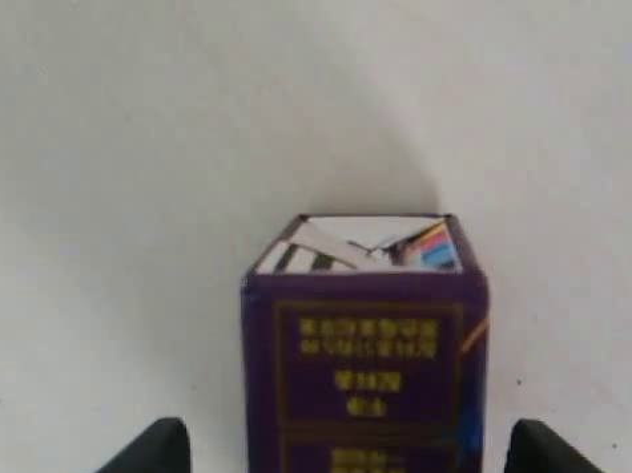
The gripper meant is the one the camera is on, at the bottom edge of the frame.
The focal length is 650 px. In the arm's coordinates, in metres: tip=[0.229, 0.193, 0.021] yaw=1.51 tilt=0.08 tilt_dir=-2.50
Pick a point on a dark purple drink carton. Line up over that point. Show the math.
Dark purple drink carton: pixel (369, 440)
Spot straight below the gripper: (351, 464)
Gap right in the image ≈ 0.003 m
Gap up in the image ≈ 0.019 m
Image right, in the arm's axes = (cos(yaw), sin(yaw)) = (cos(1.51), sin(1.51)) = (0.061, 0.998)
Image up, in the arm's axes = (-sin(yaw), cos(yaw)) = (-0.998, 0.061)
Move = gap right × image right + gap up × image up = 0.003 × (0.061, 0.998) + 0.019 × (-0.998, 0.061) = (-0.019, 0.004) m
Goal = tip + move = (0.229, 0.193) + (-0.019, 0.004) = (0.210, 0.197) m
Distance to move = √((-0.019)² + 0.004²) = 0.019 m
Lined up to begin with (within 0.02 m)? 0.019 < 0.02, so yes
